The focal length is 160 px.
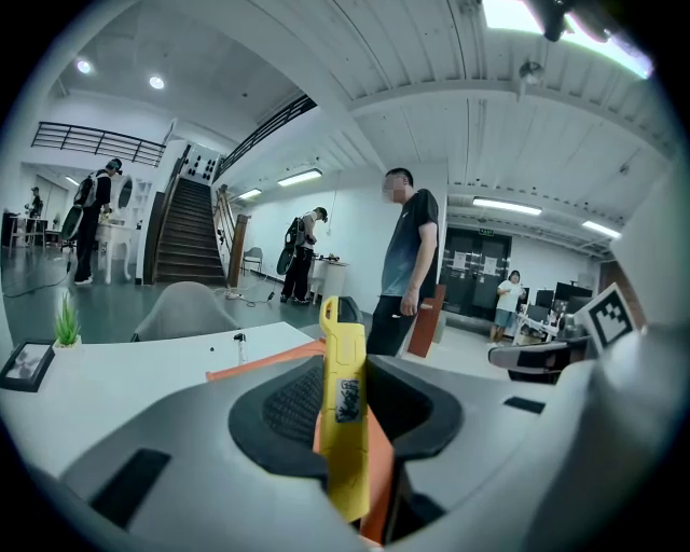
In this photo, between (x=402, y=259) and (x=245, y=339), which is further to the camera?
(x=402, y=259)

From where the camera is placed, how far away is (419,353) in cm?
203.2

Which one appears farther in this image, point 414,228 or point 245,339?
point 414,228

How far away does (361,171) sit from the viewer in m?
2.796

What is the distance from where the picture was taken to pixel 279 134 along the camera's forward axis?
212.6 cm

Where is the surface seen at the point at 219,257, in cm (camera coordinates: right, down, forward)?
(-263.2, -40.0, 293.7)

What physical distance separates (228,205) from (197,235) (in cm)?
102.2

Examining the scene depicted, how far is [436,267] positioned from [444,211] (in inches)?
68.57

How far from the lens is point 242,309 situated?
71.59 inches

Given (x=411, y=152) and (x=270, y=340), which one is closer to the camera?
(x=270, y=340)

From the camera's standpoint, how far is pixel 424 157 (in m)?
2.098

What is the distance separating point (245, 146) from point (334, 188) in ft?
10.539

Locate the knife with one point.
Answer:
(344, 411)

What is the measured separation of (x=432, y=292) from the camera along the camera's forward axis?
890 mm

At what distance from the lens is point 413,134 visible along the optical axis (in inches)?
66.26

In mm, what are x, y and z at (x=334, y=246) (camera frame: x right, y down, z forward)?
(-178, -559, 3017)

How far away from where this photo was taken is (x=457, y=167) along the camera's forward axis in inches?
80.71

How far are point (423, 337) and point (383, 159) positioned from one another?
291.8cm
